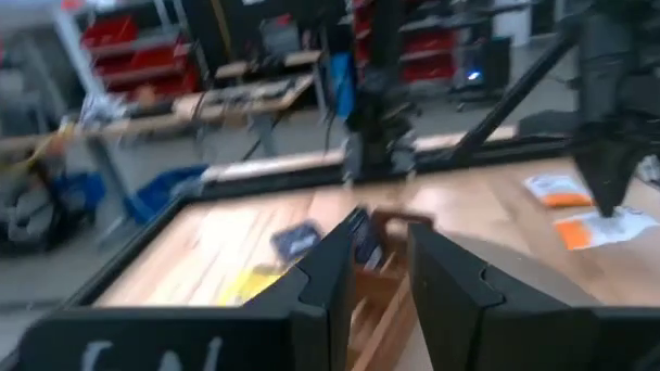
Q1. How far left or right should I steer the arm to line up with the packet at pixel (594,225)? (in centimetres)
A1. 26.8 cm right

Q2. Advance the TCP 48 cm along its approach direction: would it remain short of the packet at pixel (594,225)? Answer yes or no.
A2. no

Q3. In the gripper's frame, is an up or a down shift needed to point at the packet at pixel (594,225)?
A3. down

